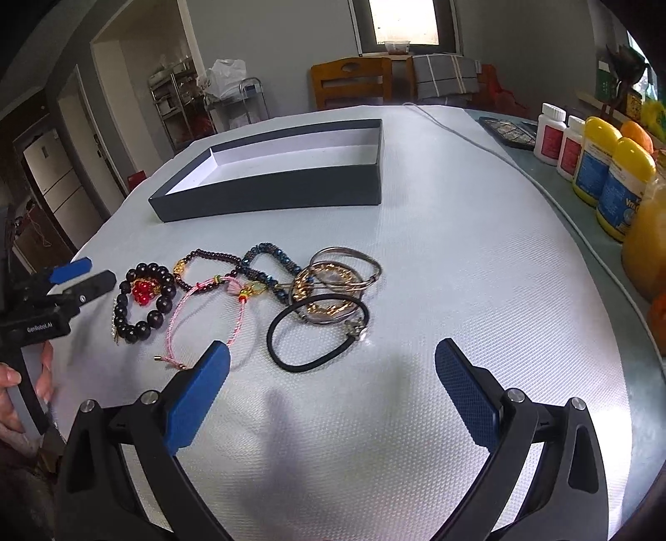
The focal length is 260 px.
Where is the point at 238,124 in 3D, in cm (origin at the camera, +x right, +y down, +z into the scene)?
(-47.9, -77.7, 111.2)

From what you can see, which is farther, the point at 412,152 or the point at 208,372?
the point at 412,152

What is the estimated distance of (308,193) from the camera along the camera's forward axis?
231 millimetres

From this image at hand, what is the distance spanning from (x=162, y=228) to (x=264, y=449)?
303 millimetres

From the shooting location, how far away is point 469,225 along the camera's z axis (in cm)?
19.0

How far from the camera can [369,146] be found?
32.9cm

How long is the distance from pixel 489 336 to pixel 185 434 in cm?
15.4

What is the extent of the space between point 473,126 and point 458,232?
1.129 feet

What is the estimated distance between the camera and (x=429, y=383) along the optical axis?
11.6 centimetres

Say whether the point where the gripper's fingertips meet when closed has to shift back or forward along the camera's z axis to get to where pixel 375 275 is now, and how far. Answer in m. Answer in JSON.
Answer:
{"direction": "forward", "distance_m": 0.033}

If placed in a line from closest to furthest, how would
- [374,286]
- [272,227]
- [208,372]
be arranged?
[208,372] → [374,286] → [272,227]

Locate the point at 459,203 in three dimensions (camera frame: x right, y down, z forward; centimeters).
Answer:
(12.2, -6.5, 21.2)

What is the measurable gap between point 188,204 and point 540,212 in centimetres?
38.6

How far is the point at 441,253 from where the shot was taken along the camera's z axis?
175 mm

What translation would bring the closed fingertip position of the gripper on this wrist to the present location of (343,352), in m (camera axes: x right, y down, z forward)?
(0.006, 0.008, 0.008)

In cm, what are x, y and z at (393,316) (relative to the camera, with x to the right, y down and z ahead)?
(3.8, 2.5, 14.8)

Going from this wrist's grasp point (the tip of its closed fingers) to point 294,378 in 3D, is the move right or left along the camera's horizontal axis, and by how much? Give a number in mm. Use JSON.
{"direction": "left", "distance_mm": 21}

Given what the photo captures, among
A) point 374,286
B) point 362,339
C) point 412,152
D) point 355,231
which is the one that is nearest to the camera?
point 362,339

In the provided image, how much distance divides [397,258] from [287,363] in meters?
0.103

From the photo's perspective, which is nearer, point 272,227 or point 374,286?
point 374,286

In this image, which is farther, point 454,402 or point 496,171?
point 496,171

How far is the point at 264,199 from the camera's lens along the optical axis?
24.4 centimetres

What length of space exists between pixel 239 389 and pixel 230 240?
0.148m

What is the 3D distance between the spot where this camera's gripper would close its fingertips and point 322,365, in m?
0.016

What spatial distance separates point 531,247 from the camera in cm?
16.1

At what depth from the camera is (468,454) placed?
0.085m

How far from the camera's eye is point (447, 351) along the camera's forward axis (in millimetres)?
96
